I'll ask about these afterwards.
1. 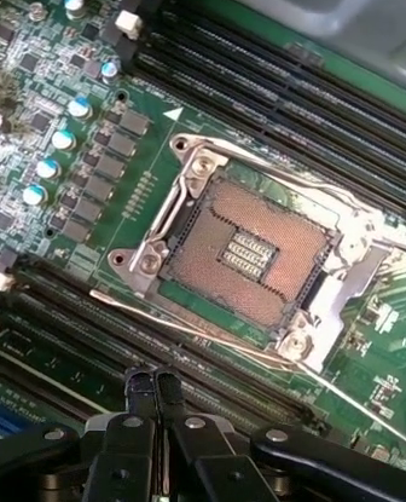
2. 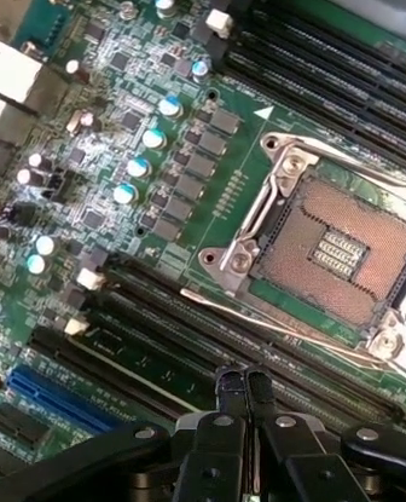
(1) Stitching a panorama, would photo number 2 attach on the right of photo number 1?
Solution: no
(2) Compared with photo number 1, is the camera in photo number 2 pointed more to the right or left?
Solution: left
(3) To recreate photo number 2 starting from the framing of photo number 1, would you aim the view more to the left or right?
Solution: left
